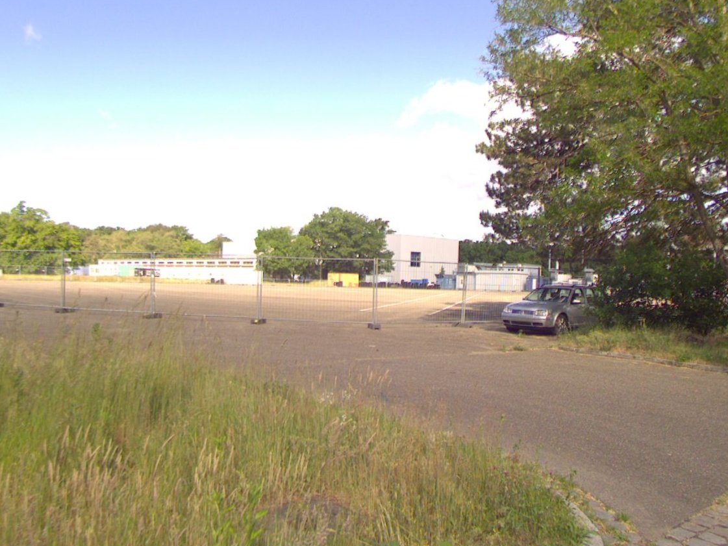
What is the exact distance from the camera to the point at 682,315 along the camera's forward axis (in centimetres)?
1669

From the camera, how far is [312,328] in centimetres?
1774

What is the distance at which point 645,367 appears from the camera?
12.0 meters

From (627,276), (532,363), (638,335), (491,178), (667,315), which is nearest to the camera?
(532,363)

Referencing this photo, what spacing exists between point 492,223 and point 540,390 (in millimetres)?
15156

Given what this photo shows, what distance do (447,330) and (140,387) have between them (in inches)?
566

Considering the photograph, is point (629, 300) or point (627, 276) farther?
point (629, 300)

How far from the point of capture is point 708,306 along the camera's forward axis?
15.9 metres

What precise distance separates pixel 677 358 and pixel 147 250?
48.4 ft

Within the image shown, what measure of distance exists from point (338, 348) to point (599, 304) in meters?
7.93

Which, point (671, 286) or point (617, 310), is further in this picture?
point (617, 310)

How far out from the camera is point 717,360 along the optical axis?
12737 millimetres

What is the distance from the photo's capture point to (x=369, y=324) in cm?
1890

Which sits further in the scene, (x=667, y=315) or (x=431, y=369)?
(x=667, y=315)

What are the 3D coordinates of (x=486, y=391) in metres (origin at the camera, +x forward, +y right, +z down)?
(8.70, 1.65, 1.54)

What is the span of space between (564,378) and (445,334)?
23.7ft

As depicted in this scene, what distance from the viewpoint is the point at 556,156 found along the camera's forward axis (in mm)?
22356

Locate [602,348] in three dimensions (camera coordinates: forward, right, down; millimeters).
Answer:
(14398, 5245, 1615)

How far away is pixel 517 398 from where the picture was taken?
8229 mm

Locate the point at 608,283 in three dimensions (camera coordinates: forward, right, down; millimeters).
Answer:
(16836, 6251, 272)

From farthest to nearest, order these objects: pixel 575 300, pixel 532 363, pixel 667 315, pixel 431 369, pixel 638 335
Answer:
1. pixel 575 300
2. pixel 667 315
3. pixel 638 335
4. pixel 532 363
5. pixel 431 369

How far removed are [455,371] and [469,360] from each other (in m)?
1.66

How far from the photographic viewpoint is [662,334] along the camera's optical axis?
1436 cm
